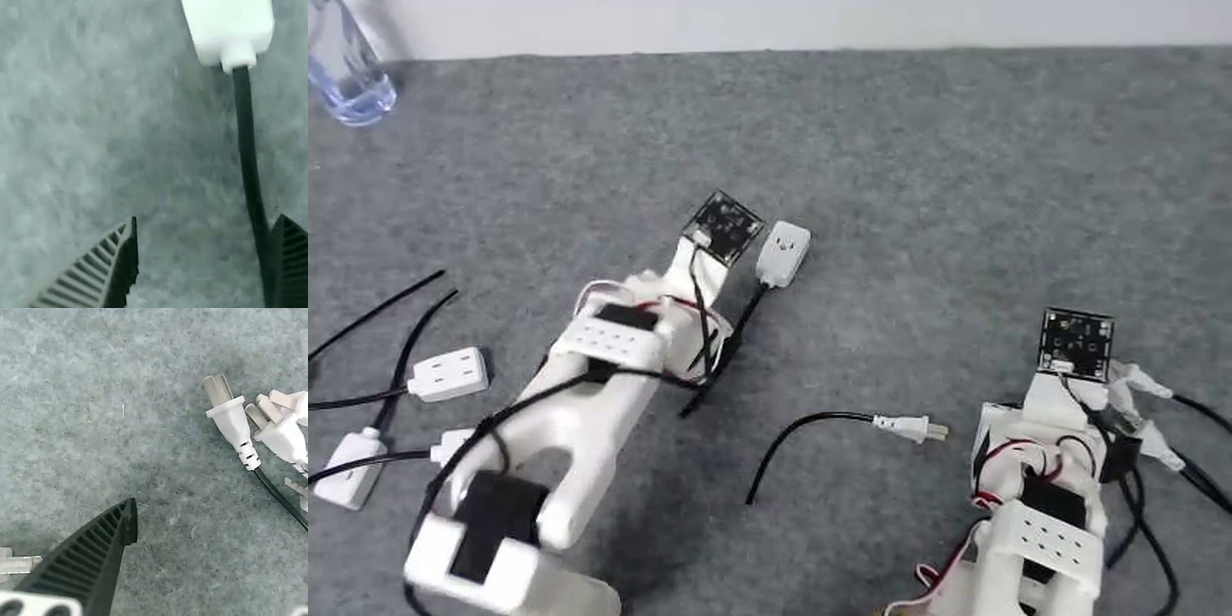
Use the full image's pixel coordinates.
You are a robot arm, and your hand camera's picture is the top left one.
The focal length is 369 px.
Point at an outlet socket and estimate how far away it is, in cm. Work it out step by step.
Position in the image: (226, 16)
Endpoints: (186, 23), (272, 6)
Span in the image = √((272 − 186)² + (23 − 6)²) = 88 px
Physical span ≈ 2.9 cm
Distance = focal length × physical span / span in the image = 369 × 2.9 / 88 = 12.2 cm
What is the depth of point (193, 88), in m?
0.15
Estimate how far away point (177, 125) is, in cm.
15.1
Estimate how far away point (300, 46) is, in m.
0.15
